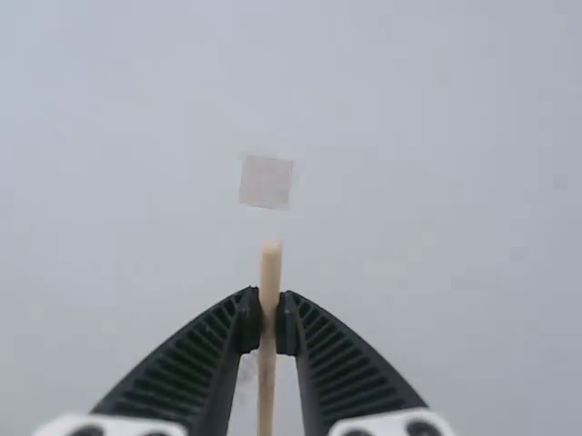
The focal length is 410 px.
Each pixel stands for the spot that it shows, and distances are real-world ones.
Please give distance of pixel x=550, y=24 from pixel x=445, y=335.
36.3 centimetres.
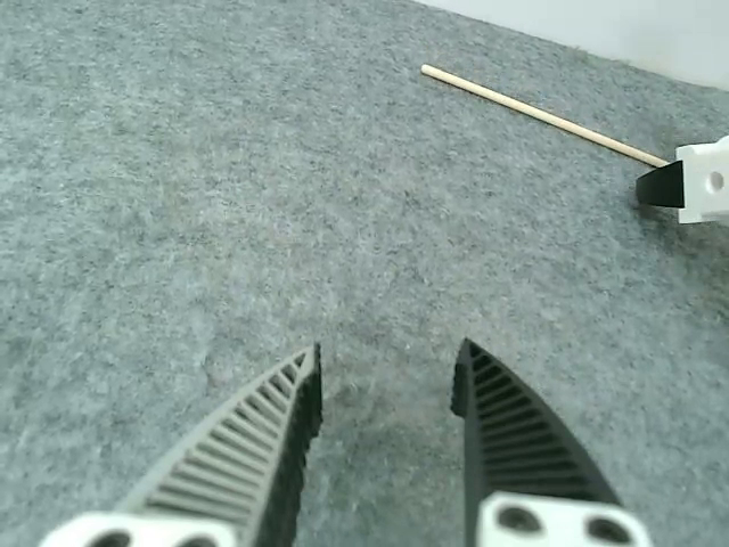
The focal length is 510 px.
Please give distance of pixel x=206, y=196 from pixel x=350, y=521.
15.3 centimetres.
